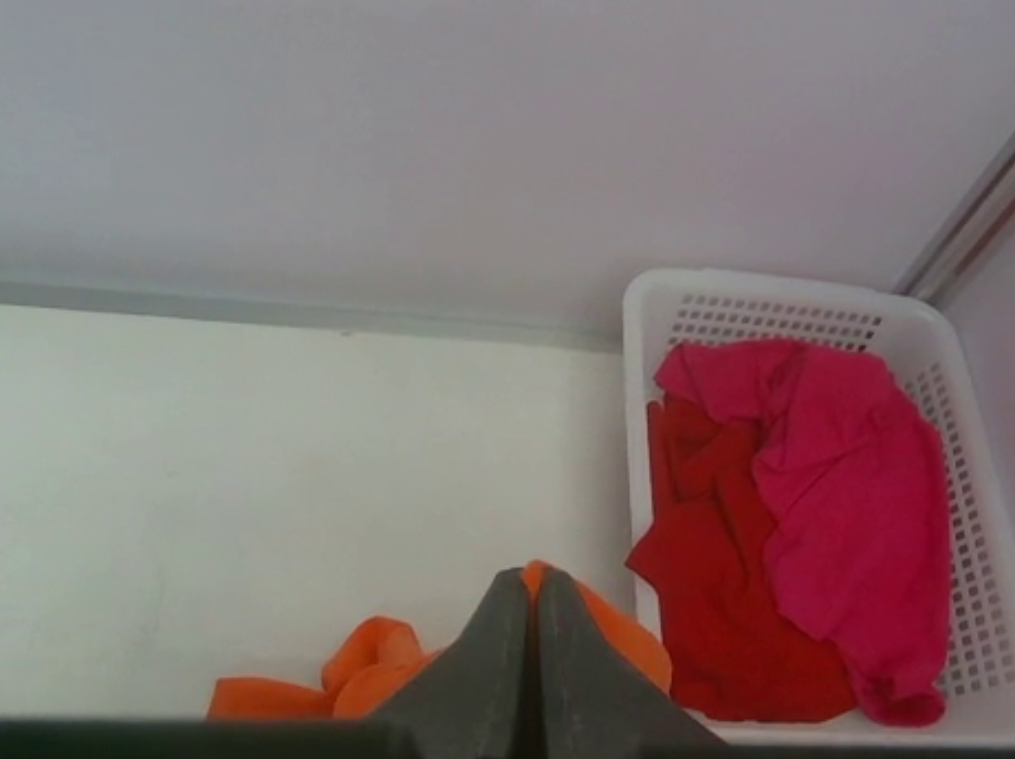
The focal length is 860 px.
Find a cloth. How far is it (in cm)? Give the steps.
Pixel: (848, 463)
Endpoints: (762, 341), (939, 671)
Apparent size = √((939 − 762)² + (671 − 341)²) = 374 px
Actual size ≈ 27.7 cm
Distance from the camera = focal length × actual size ÷ apparent size = 860 × 27.7 ÷ 374 = 63.7 cm
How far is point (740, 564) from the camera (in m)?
0.588
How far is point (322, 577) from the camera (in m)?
0.604
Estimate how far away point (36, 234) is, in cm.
64.1
